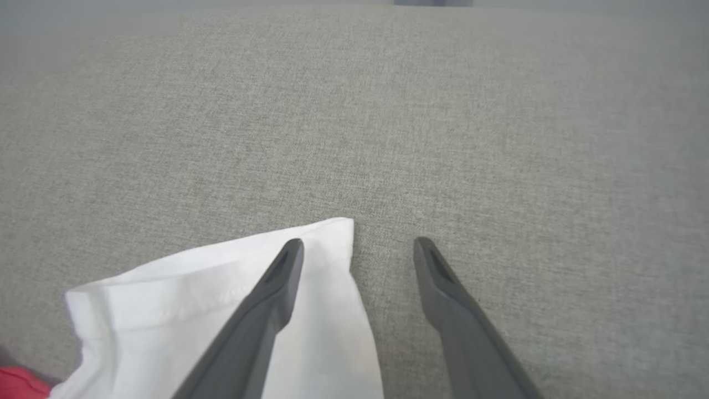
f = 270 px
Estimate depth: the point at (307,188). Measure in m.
0.124
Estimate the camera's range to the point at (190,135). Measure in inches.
5.7
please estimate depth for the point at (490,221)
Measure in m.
0.108
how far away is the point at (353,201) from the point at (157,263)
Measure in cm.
8.6
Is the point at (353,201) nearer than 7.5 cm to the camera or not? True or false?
False
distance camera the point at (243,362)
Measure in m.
0.061
